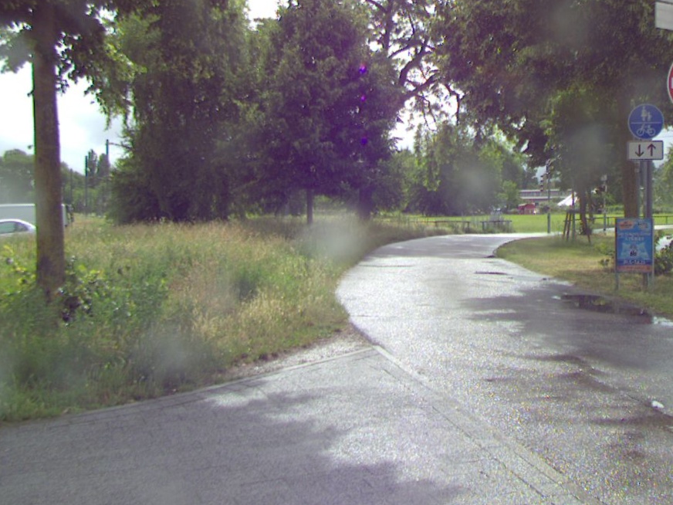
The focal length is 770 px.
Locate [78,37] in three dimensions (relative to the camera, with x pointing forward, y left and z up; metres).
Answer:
(10.08, 3.39, 2.73)

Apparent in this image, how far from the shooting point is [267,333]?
8333mm

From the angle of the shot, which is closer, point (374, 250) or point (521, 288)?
point (521, 288)

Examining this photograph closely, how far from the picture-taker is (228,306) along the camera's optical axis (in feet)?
33.1

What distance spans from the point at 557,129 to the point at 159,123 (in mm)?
16168

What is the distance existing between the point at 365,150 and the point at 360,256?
8.90 m

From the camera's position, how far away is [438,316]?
9742 mm

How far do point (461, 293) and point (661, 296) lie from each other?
304 centimetres

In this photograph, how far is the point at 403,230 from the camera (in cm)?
3136

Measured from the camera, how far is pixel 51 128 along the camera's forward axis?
9.30 metres

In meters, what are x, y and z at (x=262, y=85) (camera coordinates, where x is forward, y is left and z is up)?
(27.98, 2.70, 5.90)

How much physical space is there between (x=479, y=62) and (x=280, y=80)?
10415mm

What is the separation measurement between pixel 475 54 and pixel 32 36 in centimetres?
966

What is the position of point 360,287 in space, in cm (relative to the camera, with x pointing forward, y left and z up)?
(1292, -40, -56)

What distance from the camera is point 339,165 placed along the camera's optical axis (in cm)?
2575

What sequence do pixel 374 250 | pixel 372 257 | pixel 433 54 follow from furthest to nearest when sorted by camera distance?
pixel 374 250
pixel 372 257
pixel 433 54

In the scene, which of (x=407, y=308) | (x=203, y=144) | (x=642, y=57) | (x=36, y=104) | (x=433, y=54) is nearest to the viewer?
(x=36, y=104)

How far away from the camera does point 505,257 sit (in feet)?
66.6

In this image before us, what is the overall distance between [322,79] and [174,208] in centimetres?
1177

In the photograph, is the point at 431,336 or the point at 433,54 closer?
the point at 431,336

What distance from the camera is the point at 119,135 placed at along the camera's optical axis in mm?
34749

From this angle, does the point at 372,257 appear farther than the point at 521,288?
Yes

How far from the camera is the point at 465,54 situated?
15787 millimetres
